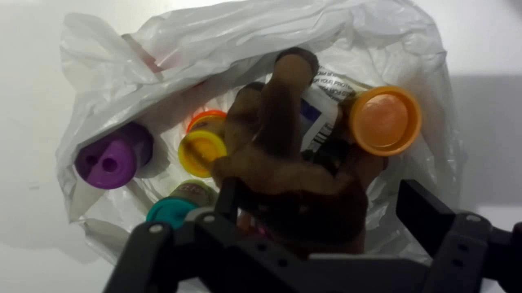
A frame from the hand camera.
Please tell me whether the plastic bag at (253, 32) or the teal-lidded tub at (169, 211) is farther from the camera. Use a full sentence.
Comparing the plastic bag at (253, 32) with the teal-lidded tub at (169, 211), the object at greater depth is the teal-lidded tub.
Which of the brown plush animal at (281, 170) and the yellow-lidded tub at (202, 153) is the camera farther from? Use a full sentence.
Of the two, the brown plush animal at (281, 170) and the yellow-lidded tub at (202, 153), the farther is the yellow-lidded tub.
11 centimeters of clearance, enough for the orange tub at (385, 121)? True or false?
true
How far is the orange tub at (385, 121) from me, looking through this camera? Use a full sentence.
The estimated depth of the orange tub at (385, 121) from the camera is 21.5 centimeters.
